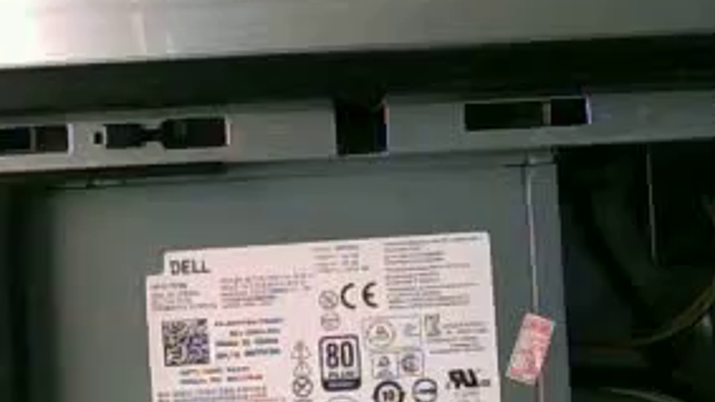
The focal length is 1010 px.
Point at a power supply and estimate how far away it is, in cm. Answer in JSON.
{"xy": [286, 342], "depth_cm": 22.3}
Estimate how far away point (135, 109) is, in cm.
21.4
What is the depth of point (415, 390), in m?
0.22
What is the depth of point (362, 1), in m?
0.38
